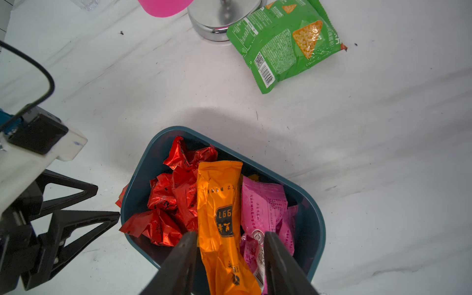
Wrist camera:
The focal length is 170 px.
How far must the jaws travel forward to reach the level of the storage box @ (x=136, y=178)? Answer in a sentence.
The along-axis distance from the fingertips to the storage box @ (x=136, y=178) works out to 120 millimetres.
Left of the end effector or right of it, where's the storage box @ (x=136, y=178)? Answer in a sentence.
Measured against the claw, the storage box @ (x=136, y=178) lies left.
